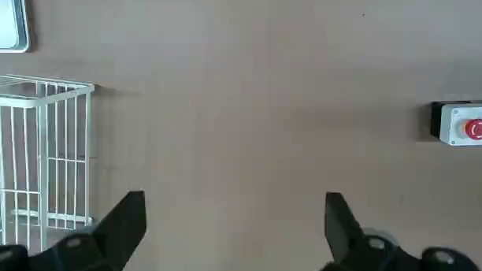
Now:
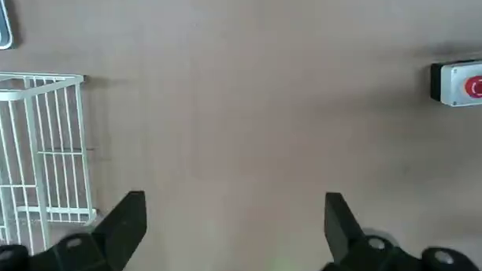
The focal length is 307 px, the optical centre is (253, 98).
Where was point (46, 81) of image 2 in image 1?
[57, 88]
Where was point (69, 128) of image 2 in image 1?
[75, 135]
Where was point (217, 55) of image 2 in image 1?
[228, 76]
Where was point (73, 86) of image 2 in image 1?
[84, 95]
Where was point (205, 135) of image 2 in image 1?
[208, 152]
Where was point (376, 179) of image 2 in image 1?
[372, 209]
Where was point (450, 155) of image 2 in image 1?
[446, 191]
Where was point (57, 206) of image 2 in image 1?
[55, 212]
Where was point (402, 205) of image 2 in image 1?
[396, 236]
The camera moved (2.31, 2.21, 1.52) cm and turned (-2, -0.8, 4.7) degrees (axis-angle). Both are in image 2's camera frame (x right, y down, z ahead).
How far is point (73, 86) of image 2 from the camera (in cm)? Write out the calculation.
Same point in image 1: (84, 95)
Lens distortion: small
Corrected for the turn = (84, 95) rotated by (2, 0.8, -4.7) degrees = (89, 98)
Parallax in x = 89 - 73 = 16 px
Pixels from centre = 89 - 253 = -164 px
Depth = (focal length · move right - pixels from centre · move ahead) / parallax = (307 · 2.31 - (-164) · 1.52) / 16 = (709.17 - (-249.28)) / 16 = 958.45 / 16 = 59.9 cm
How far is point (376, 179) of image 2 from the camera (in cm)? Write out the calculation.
Same point in image 1: (372, 209)
Lens distortion: small
Corrected for the turn = (372, 209) rotated by (2, 0.8, -4.7) degrees = (384, 187)
Parallax in x = 384 - 376 = 8 px, too small to triangulate
Depth by eye ≈ 63.4 cm
